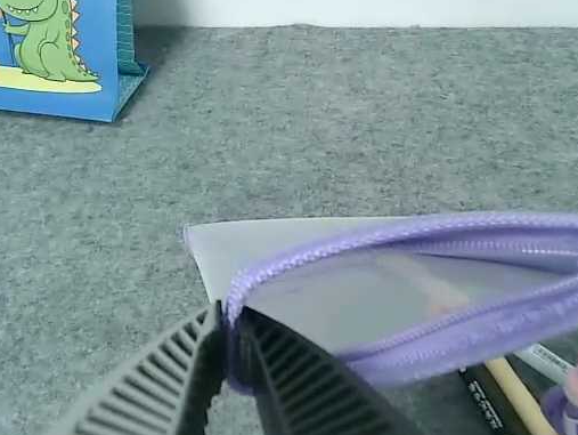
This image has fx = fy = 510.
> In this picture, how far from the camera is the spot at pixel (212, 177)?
Approx. 38.5 cm
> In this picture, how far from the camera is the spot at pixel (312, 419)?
Approx. 8.8 cm
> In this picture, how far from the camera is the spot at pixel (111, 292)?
Approx. 32.4 cm
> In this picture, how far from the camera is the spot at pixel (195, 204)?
Approx. 36.8 cm
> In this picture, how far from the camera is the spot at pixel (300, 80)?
Approx. 45.1 cm
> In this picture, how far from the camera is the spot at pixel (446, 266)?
Approx. 15.7 cm
